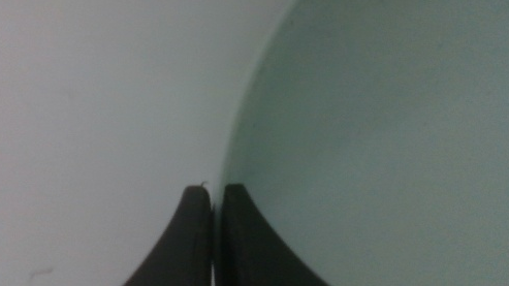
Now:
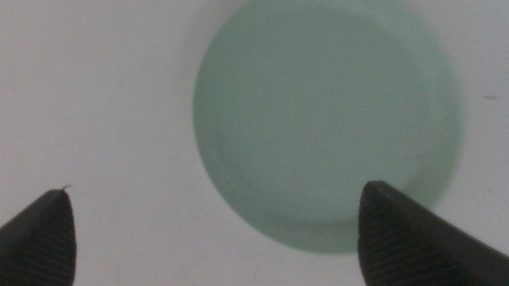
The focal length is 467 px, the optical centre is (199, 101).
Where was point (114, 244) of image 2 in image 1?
out of view
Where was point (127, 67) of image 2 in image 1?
out of view
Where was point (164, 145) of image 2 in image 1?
out of view
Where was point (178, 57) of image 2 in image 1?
out of view
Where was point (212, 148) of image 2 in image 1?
out of view
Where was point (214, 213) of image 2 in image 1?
out of view
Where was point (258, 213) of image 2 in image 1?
out of view
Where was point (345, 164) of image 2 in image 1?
out of view
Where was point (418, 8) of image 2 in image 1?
out of view
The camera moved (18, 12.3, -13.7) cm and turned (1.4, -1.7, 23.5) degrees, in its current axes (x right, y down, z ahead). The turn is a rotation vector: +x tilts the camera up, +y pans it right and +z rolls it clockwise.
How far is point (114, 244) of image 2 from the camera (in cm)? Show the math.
Same point in image 1: out of view, so can't triangulate
Estimated depth ≈ 30.6 cm
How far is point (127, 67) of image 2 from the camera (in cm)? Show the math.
Same point in image 1: out of view, so can't triangulate
Estimated depth ≈ 32.3 cm
